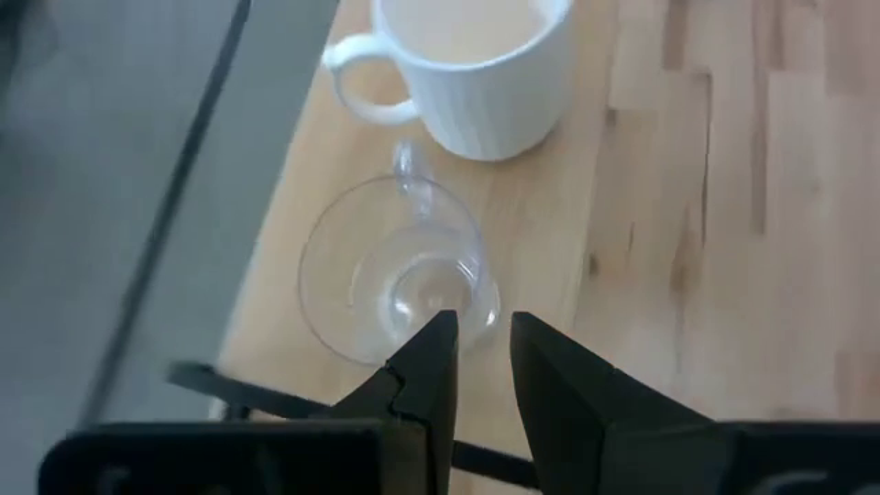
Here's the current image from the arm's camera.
The white mug sits 11 cm from the gripper's fingertips.
